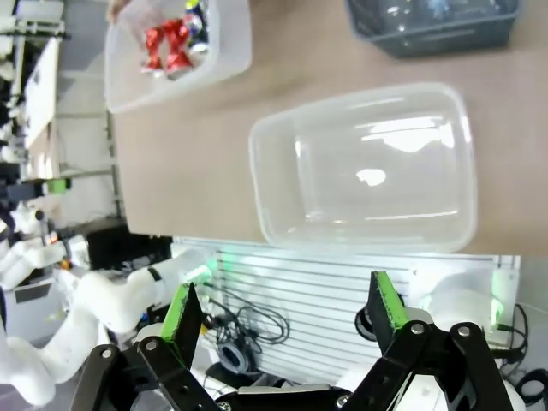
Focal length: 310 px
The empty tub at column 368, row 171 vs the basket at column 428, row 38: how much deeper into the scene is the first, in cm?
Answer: Approximately 17.4 centimeters.
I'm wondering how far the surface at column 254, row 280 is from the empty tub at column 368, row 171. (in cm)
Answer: Approximately 52.1 centimeters.
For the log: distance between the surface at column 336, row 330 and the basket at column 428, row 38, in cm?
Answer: Approximately 68.1 centimeters.
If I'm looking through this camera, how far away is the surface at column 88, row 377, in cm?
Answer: Approximately 7.6 centimeters.
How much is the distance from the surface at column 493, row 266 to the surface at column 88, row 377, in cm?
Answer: Approximately 62.6 centimeters.
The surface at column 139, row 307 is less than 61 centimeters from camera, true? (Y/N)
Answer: N.
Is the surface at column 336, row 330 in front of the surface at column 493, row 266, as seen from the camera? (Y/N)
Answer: N.
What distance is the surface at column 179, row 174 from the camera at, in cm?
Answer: Approximately 77.3 centimeters.
